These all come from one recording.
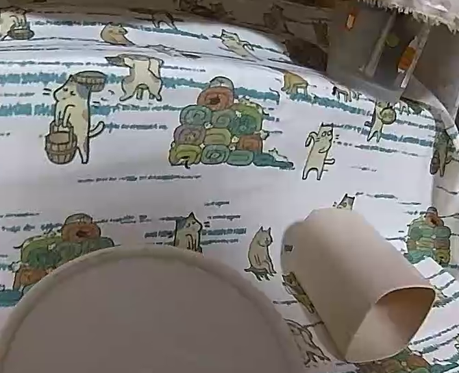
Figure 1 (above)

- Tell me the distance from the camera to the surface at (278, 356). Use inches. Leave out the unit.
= 3.7
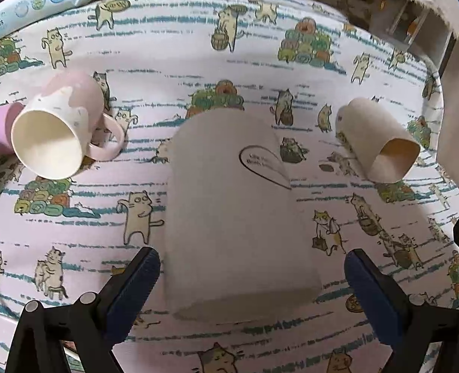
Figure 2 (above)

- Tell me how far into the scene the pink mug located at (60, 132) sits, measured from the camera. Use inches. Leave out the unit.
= 7.7
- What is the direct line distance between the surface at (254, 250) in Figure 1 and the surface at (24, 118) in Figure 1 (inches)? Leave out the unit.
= 8.1
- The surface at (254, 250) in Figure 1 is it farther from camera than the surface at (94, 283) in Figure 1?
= Yes.
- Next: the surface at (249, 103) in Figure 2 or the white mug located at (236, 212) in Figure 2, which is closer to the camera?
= white mug located at (236, 212) in Figure 2
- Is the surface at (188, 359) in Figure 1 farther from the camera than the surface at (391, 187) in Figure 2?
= No.
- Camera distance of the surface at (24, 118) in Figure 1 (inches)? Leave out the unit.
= 8.3
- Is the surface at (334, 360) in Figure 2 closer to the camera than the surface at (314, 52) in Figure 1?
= Yes.
